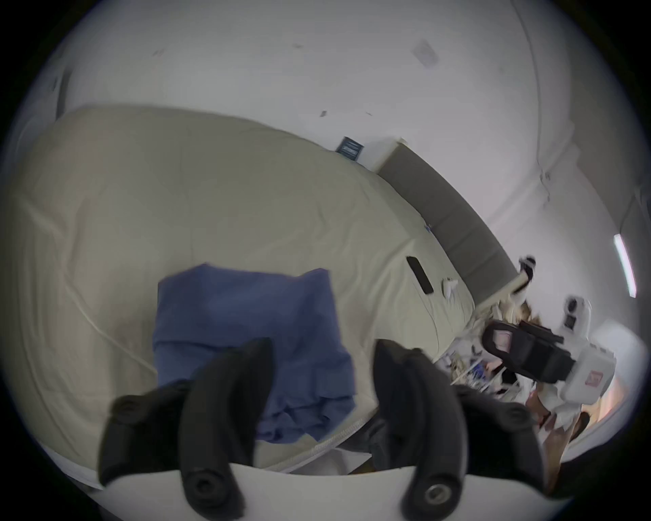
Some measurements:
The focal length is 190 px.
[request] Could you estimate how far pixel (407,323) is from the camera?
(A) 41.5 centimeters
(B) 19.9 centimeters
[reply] A
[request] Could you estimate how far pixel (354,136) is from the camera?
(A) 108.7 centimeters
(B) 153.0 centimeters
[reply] A
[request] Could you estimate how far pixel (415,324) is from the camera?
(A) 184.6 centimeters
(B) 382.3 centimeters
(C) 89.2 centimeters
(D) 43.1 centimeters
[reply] D
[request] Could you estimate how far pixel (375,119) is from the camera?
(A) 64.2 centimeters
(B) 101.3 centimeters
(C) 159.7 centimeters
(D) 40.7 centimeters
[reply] B
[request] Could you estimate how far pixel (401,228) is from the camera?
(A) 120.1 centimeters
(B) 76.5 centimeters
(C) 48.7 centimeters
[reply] B
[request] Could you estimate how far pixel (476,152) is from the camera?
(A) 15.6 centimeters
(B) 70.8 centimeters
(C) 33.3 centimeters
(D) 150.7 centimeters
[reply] D
